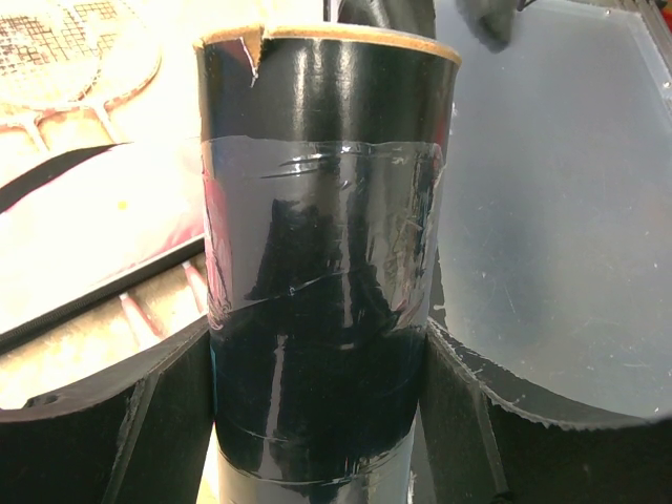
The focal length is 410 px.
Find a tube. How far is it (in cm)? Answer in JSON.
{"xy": [326, 116], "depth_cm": 8.0}
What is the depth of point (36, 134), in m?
0.387
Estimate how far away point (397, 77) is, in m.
0.081
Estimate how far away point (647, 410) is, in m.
0.383
